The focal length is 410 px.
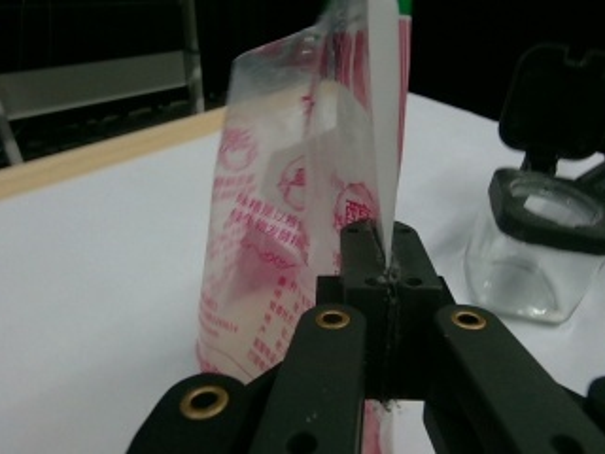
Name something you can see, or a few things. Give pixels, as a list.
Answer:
- printed plastic bag (307, 199)
- glass jar (543, 256)

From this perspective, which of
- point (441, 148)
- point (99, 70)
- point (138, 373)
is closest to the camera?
point (138, 373)

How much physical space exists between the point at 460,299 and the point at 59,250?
0.982ft

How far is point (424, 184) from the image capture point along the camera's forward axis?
0.426 metres

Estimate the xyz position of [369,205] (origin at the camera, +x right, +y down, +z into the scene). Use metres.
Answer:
(0.018, -0.006, 0.105)

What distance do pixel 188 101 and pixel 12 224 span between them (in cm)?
217.2

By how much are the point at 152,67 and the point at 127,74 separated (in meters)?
0.110

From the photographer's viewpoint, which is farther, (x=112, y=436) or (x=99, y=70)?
(x=99, y=70)

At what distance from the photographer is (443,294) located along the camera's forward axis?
8.1cm

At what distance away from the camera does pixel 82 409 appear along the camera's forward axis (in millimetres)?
222

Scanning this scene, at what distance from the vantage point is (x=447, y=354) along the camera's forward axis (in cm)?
6.5

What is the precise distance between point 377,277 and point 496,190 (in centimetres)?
21.8

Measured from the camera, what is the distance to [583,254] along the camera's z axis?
23.1cm

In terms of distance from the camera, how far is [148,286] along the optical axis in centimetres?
29.5

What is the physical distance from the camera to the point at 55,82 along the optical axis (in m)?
1.624

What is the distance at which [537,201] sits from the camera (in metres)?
0.248

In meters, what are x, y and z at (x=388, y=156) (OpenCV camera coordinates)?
(0.020, -0.016, 0.093)

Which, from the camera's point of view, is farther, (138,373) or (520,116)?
(520,116)
